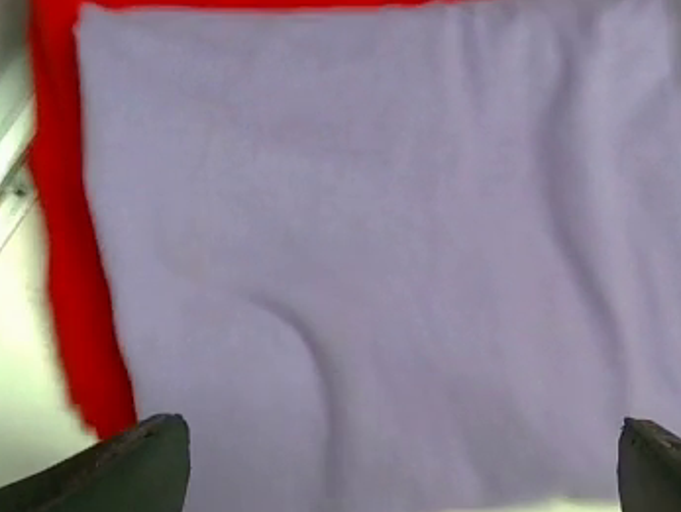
For the surface at x=69, y=477 and the surface at x=523, y=2, whose distance to the camera is larger? Tell me briefly. Answer: Probably the surface at x=523, y=2.
In this picture, how far from the camera is the surface at x=440, y=465? Tell me briefly. Answer: Close to 26.6 centimeters.
Between the surface at x=523, y=2 and the surface at x=540, y=240, what's the distance? Tell me briefly. Answer: 9.5 centimeters
How far off is the surface at x=342, y=53 from whoever took this picture? Tell me briefly. Answer: It's about 30.3 centimeters away.
Depth to the surface at x=50, y=169, please. Tell me briefly. Answer: The depth is 29.6 centimeters.
Estimate the distance that separates the surface at x=114, y=195 and the surface at x=69, y=477. Tell me briefly. Answer: Roughly 16.6 centimeters.
If you measured straight from the surface at x=50, y=169 to the surface at x=440, y=465 with a ruler, what would you get? Tell me briefly. Answer: Close to 17.7 centimeters.
